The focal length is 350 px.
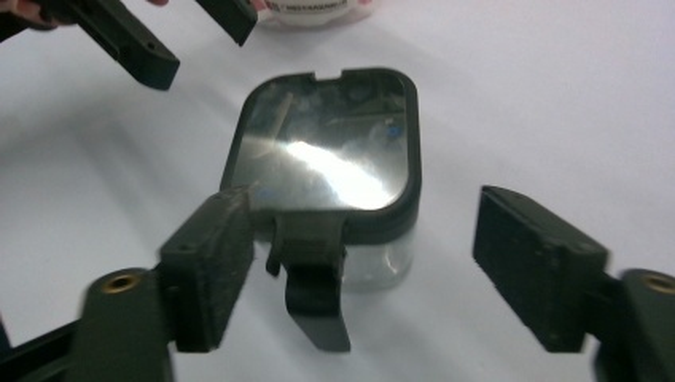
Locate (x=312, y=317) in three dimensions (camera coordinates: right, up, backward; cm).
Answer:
(-0.8, -4.4, -11.9)

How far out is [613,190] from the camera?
0.19 meters

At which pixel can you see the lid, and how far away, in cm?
(327, 150), 13.3 cm

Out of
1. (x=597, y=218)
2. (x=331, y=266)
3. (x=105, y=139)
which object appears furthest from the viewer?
(x=105, y=139)

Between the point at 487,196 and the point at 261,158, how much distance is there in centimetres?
8.4

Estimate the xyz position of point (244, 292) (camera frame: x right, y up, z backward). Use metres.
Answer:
(-0.053, -0.058, -0.198)

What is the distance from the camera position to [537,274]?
0.246 ft

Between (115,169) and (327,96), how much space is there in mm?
206

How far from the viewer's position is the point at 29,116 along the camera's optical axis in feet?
1.04

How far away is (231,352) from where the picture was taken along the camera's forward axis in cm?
18.2

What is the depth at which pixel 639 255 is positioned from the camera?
0.17 meters

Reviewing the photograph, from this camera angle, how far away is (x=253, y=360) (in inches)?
7.00

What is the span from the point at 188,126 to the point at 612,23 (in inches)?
13.25

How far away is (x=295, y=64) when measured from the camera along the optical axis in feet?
0.97

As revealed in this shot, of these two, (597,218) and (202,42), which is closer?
(597,218)

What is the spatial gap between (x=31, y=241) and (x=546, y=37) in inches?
16.11

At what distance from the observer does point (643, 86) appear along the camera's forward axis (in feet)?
0.74

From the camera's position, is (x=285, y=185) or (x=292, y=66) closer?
(x=285, y=185)
